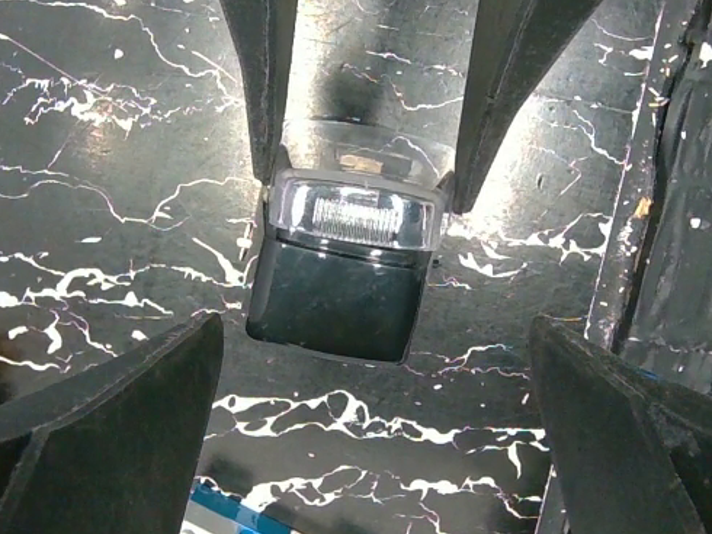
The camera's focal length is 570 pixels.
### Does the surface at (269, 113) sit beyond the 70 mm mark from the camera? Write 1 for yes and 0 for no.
1

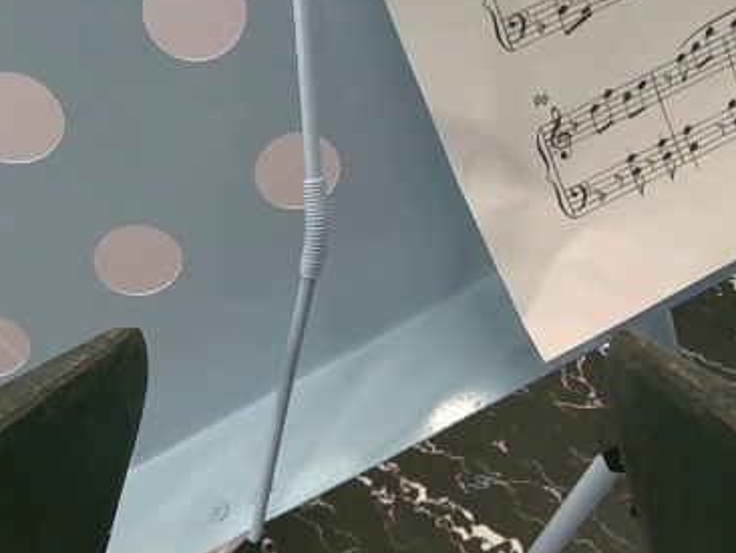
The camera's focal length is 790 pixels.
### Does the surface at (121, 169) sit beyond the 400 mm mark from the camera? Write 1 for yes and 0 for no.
0

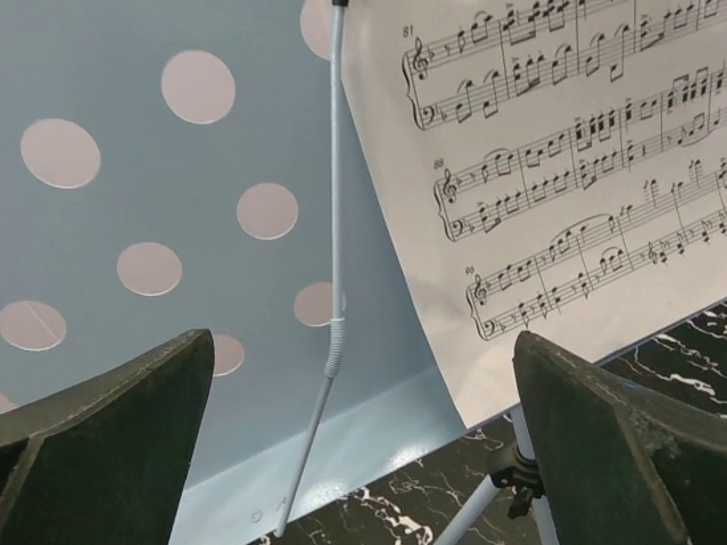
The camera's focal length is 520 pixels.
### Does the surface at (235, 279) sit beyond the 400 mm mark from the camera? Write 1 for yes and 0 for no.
0

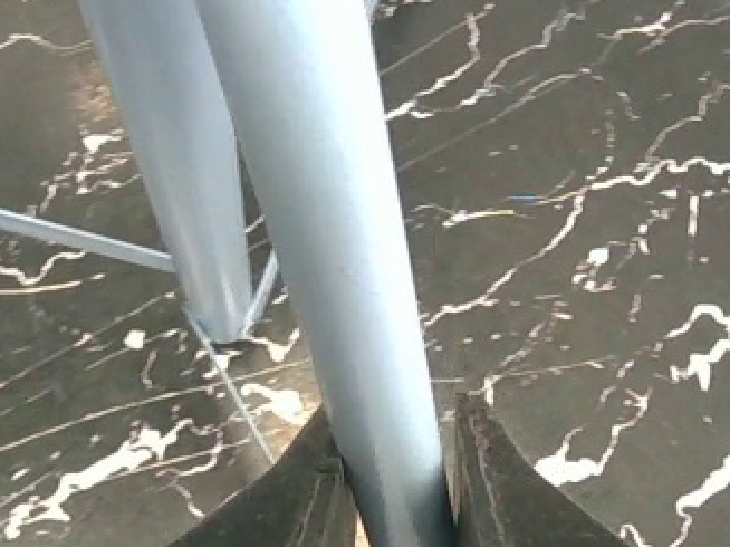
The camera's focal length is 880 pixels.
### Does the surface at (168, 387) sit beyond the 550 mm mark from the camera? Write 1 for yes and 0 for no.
0

